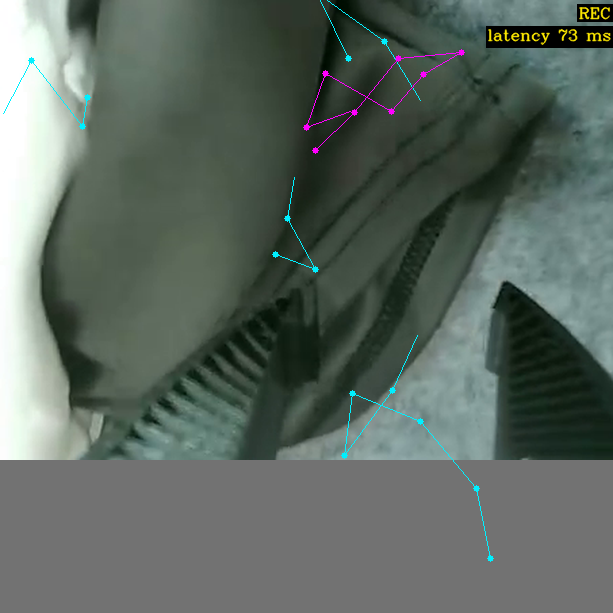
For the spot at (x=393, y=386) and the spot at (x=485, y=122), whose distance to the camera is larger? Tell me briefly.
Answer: the spot at (x=393, y=386)
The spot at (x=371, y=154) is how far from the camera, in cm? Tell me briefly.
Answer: It's 16 cm away.
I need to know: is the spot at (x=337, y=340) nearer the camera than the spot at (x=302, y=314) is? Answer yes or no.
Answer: no
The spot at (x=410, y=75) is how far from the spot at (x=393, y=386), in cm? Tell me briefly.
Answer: My estimate is 8 cm.
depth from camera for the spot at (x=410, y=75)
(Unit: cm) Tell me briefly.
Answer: I'd say 15 cm.
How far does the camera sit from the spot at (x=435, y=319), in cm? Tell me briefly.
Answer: Around 16 cm.
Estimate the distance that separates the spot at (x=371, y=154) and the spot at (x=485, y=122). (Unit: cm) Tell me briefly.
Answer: Somewhere around 3 cm.
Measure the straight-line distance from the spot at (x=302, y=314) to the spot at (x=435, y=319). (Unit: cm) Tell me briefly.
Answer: About 5 cm apart.
